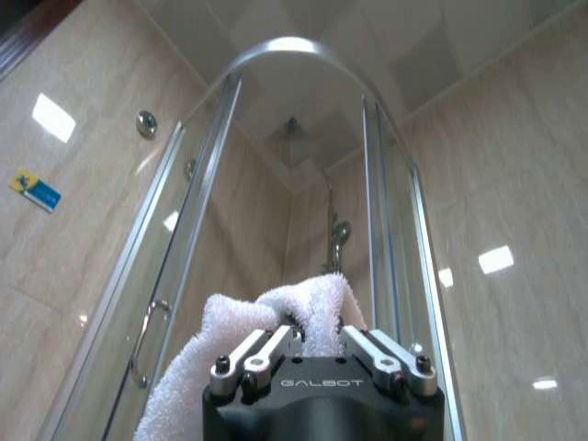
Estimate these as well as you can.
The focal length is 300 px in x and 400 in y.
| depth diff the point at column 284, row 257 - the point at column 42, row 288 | 35.7 in |
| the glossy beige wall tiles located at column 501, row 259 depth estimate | 40.5 in |
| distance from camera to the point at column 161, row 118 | 55.1 in |
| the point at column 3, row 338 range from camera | 31.1 in |
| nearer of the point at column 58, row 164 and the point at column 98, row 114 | The point at column 58, row 164 |
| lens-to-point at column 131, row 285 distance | 41.2 in |
